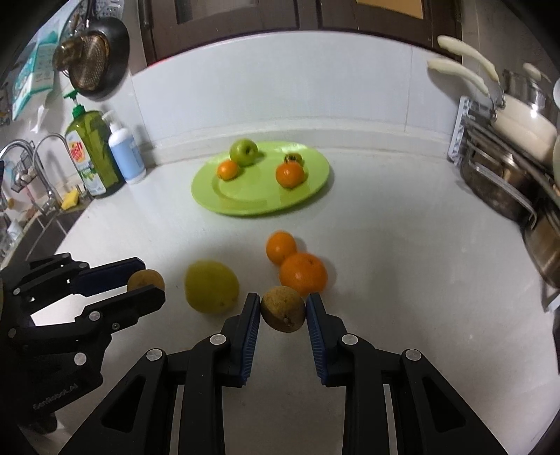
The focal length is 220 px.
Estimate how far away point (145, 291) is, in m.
0.10
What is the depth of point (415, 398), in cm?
4.2
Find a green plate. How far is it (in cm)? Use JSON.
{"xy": [255, 191], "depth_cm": 31.3}
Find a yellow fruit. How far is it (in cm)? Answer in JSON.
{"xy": [210, 283], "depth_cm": 16.5}
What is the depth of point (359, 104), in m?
0.35
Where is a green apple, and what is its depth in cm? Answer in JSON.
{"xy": [244, 152], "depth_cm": 34.2}
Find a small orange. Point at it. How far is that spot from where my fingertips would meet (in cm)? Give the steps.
Where the fingertips would meet: at (284, 299), depth ≈ 12.9 cm
Small orange: at (280, 244), depth ≈ 20.8 cm
Forward = object depth - fingertip depth = 20.8 - 12.9 = 7.9 cm
Right of the fingertips ≈ -0.3 cm
Down from the fingertips ≈ -3.3 cm
Distance = √(forward² + right² + down²) = √(7.9² + (-0.3)² + (-3.3)²) = 8.6 cm
